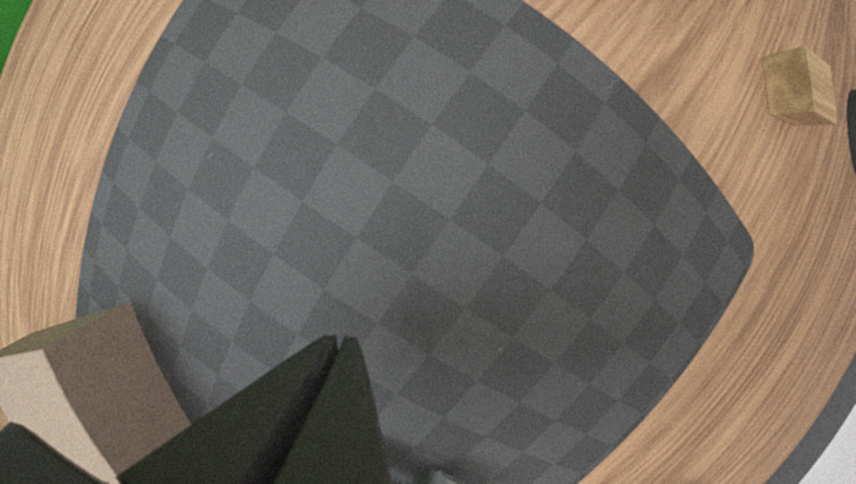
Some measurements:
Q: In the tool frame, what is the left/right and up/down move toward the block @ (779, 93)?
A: Right by 23.5 cm; up by 11.8 cm
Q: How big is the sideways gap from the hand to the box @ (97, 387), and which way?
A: Left by 13.0 cm
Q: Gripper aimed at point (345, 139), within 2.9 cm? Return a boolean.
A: False
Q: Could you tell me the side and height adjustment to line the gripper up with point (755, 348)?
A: Right by 25.9 cm; down by 4.9 cm
